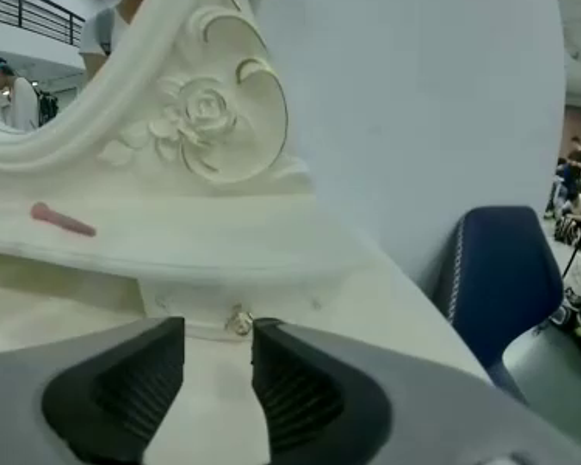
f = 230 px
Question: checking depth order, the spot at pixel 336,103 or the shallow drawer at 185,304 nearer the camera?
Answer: shallow drawer at 185,304

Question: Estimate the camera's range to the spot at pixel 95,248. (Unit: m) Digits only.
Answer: 0.138

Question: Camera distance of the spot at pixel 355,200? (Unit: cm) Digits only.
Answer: 32.8

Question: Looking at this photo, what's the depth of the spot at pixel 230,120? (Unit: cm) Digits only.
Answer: 20.3

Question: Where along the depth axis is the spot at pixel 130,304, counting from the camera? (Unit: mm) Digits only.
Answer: 209

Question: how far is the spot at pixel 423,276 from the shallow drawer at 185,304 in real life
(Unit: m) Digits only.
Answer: 0.435

